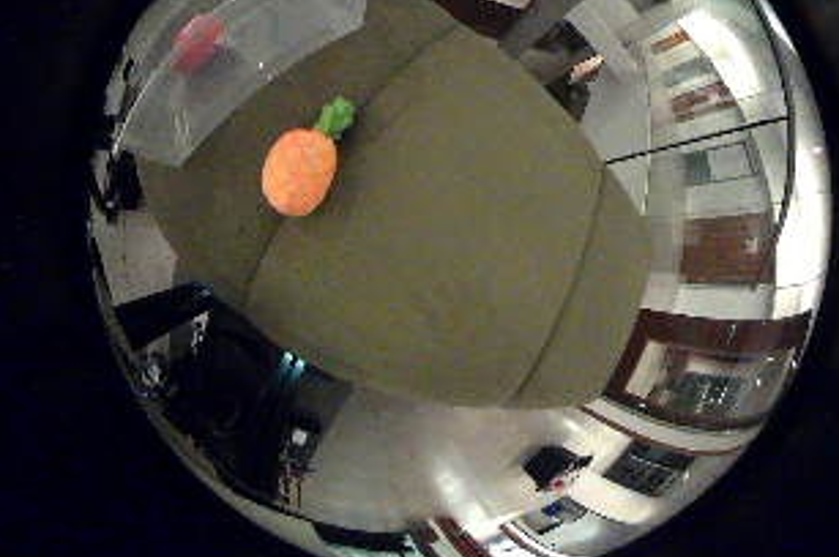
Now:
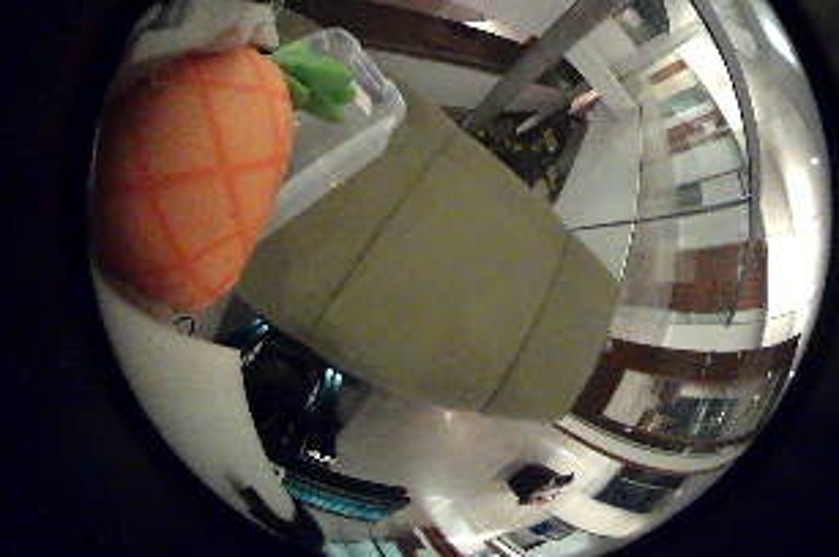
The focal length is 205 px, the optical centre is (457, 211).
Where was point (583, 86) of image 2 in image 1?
[585, 51]
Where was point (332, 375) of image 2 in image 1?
[291, 361]
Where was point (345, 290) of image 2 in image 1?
[287, 220]
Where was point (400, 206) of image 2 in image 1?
[376, 94]
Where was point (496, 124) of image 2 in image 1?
hidden
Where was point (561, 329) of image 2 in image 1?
[600, 286]
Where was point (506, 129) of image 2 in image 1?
hidden
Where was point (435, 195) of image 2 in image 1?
[430, 84]
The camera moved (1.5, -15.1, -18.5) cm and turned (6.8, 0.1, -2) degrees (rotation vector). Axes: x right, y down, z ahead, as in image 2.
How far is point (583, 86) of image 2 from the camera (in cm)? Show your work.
In image 1: (585, 51)
Lens distortion: too large to triangulate
Depth by eye ≈ 472.3 cm
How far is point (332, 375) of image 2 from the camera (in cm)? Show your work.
In image 1: (291, 361)
Lens distortion: too large to triangulate
Depth by eye ≈ 42.4 cm
